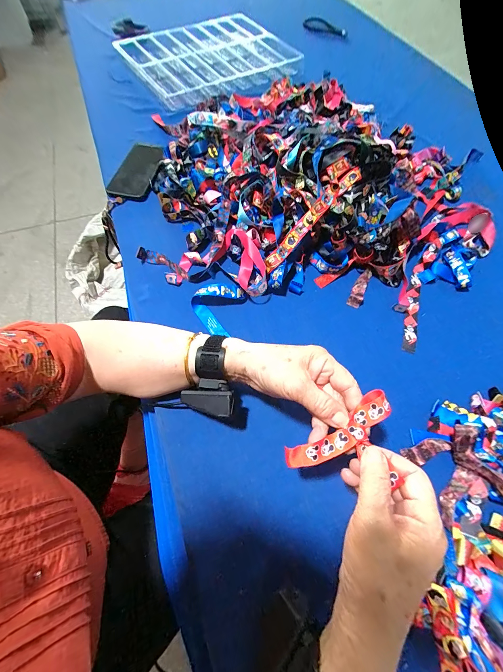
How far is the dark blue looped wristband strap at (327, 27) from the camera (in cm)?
89.8
